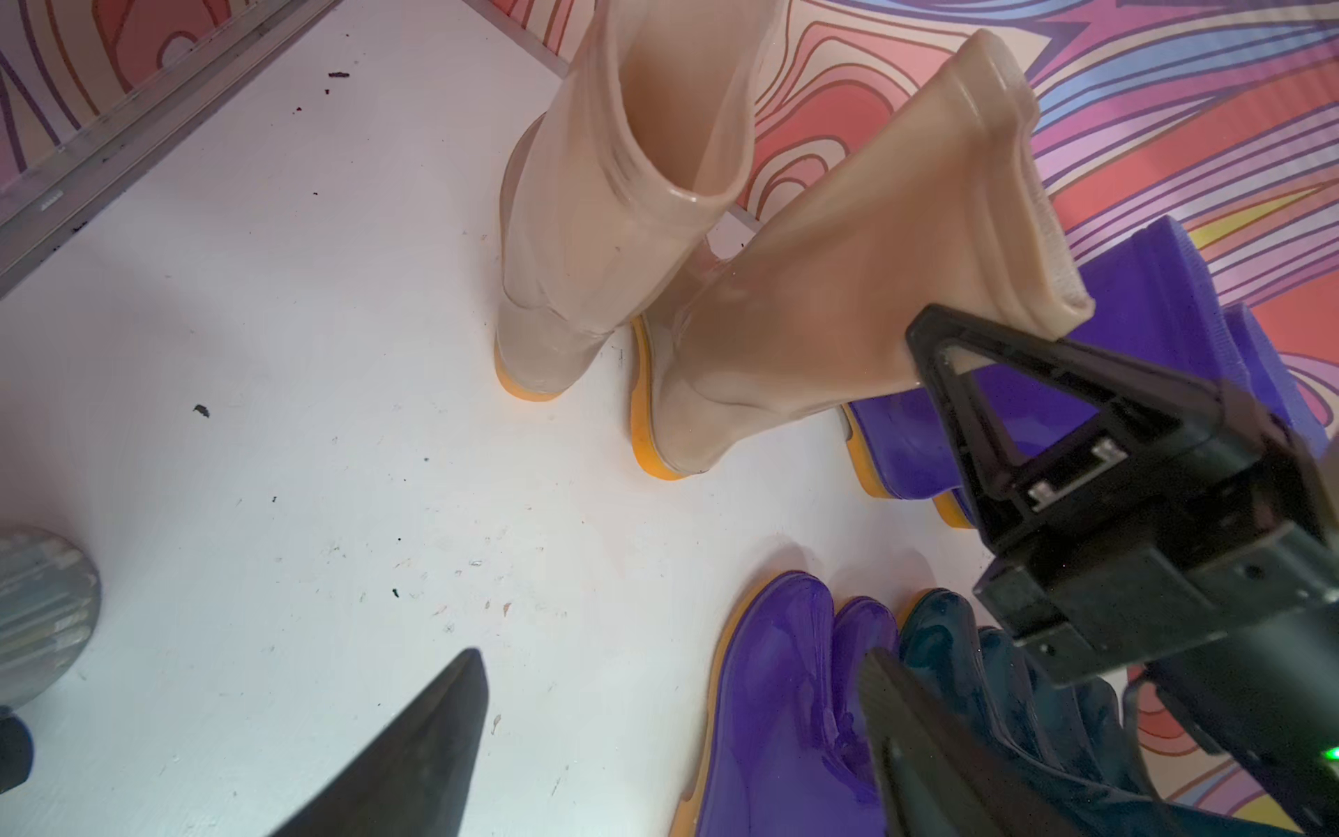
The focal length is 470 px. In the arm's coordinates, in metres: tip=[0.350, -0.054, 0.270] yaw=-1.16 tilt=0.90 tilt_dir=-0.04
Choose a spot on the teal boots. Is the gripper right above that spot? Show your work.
Teal boots: at (941, 637)
Going straight down, the gripper lands at: (484, 608)
Gap right in the picture ≈ 0.397 m
Gap up in the picture ≈ -0.035 m
Picture right, in the arm's axes = (cos(yaw), sin(yaw)) = (cos(-1.16), sin(-1.16)) = (0.399, -0.917)
Picture up, in the arm's axes = (-sin(yaw), cos(yaw)) = (0.917, 0.399)
Move = gap right * picture right + gap up * picture up = 0.397 * (0.399, -0.917) + (-0.035) * (0.917, 0.399) = (0.126, -0.378) m
Goal = tip + move = (0.350, -0.054) + (0.126, -0.378) = (0.476, -0.432) m
Length of the move = sqrt(0.126^2 + (-0.378)^2) = 0.398 m
Lined up (within 0.02 m)? 0.398 >= 0.02, so no
